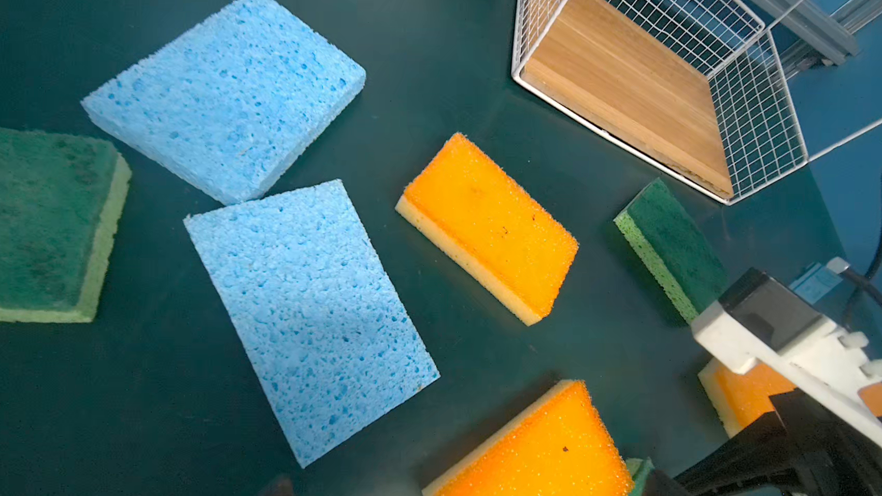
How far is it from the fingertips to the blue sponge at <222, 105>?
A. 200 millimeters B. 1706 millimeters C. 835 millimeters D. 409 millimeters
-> A
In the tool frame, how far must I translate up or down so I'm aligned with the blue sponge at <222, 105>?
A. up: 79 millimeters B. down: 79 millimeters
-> A
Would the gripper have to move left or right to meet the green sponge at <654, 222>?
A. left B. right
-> B
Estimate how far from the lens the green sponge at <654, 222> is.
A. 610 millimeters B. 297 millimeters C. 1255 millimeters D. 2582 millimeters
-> B
